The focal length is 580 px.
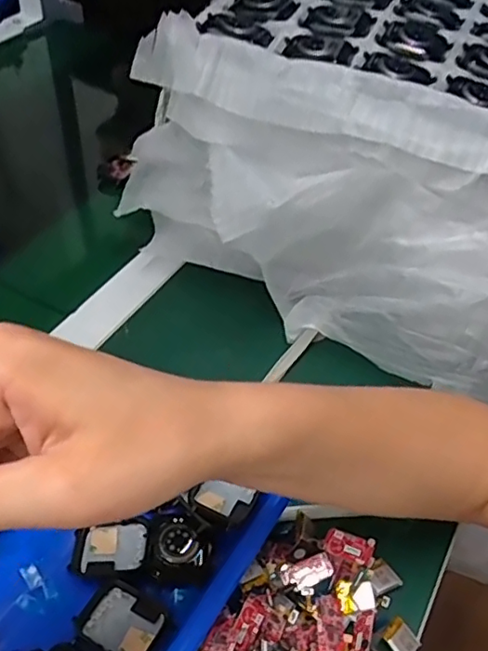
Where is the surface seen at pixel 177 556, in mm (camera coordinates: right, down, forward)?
(-38, 130, 305)

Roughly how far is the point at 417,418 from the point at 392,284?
155mm

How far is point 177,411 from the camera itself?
0.192 metres

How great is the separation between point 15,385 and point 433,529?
0.265m

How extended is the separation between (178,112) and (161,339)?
0.517 ft

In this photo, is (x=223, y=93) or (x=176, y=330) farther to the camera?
(x=176, y=330)

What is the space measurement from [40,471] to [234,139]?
1.010ft

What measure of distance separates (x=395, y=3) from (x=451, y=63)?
82 millimetres

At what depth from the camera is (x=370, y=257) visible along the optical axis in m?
0.434

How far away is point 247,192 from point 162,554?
0.241 meters

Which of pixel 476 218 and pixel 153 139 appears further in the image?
pixel 153 139

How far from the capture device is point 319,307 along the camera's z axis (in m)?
0.457

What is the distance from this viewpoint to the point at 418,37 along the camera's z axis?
43.5cm

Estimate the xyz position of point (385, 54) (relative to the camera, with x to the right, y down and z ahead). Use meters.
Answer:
(0.089, -0.163, 0.420)

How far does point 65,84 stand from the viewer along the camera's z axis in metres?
0.963

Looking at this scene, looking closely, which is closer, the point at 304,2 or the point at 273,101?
the point at 273,101

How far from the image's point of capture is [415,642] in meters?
0.298

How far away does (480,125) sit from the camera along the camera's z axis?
15.04 inches

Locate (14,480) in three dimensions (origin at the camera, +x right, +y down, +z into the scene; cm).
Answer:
(-6.7, 4.6, 16.4)

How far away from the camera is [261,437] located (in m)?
0.207

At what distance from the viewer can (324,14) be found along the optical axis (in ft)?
1.504
